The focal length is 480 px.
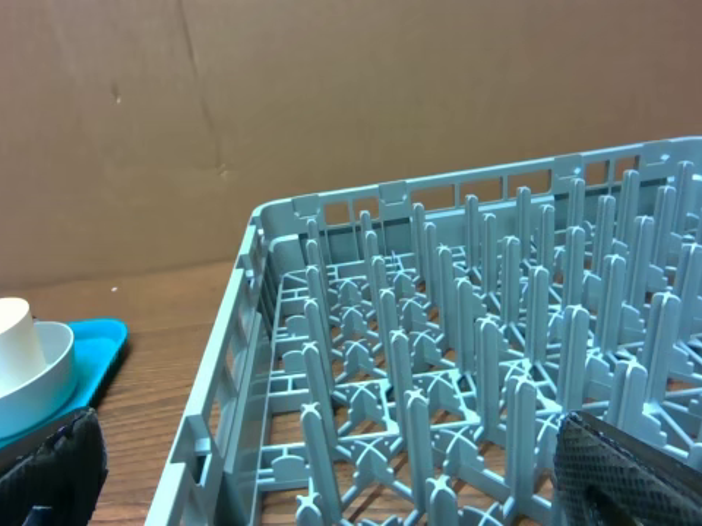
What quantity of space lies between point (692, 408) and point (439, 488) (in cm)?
18.3

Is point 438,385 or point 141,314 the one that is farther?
point 141,314

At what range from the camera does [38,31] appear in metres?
0.508

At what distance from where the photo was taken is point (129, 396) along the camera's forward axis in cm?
40.4

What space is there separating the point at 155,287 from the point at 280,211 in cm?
21.3

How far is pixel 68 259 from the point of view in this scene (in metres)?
0.637

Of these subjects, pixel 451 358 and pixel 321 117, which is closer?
pixel 451 358

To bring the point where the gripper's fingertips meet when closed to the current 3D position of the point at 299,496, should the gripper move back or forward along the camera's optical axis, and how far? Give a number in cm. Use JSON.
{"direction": "forward", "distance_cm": 16.6}

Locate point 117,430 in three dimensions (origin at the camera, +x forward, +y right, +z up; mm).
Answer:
(368, -186, -134)

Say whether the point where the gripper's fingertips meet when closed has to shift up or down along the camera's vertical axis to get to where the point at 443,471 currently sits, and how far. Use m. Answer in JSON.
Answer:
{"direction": "down", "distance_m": 0.088}

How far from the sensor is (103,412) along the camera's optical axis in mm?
390

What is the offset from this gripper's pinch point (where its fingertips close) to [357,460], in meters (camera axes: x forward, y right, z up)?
(0.181, 0.009, -0.080)

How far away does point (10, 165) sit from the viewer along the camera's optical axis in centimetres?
57.5

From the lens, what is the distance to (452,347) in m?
0.402

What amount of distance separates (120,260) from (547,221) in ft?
1.762

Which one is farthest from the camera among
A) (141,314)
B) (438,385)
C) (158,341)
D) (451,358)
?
(141,314)

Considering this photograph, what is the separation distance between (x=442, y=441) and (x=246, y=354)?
0.142m

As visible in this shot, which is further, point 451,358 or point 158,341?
point 158,341

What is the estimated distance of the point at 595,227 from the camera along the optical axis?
0.456m

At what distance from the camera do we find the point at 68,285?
63.6cm

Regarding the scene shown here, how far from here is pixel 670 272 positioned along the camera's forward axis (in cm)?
44.6

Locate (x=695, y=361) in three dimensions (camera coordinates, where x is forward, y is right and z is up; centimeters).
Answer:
(34.7, 24.4, -7.0)

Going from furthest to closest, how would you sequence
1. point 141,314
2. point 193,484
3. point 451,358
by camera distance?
1. point 141,314
2. point 451,358
3. point 193,484

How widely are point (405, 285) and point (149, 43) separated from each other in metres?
0.391

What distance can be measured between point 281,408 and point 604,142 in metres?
0.503

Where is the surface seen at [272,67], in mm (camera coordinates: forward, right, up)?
(537, -90, 223)

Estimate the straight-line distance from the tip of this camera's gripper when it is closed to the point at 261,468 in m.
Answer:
0.230
